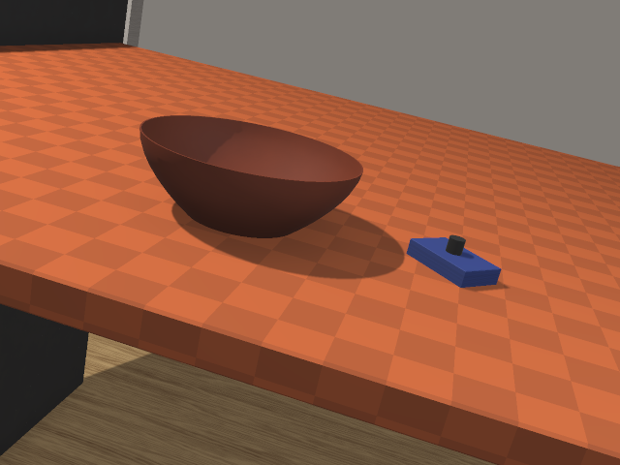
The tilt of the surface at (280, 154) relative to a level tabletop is 60 deg.
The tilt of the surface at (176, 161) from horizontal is 78 deg.
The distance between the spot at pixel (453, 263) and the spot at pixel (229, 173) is 7.8 in.
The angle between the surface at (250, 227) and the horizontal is 45 deg.
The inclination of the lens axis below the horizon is 19 deg.
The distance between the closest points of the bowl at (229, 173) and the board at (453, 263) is 2.6 in.
